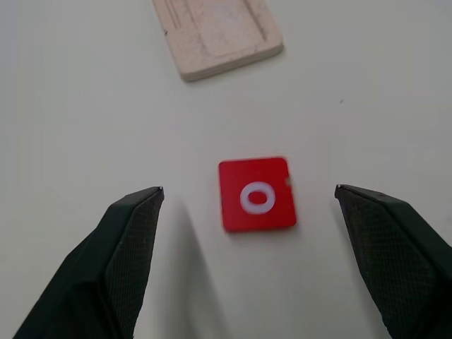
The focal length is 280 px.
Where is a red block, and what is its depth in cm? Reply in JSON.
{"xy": [255, 185], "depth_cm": 12.2}
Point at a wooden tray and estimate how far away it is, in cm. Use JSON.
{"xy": [215, 37], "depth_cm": 16.1}
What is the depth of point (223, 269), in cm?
11.6
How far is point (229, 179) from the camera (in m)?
0.124
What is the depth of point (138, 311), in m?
0.074
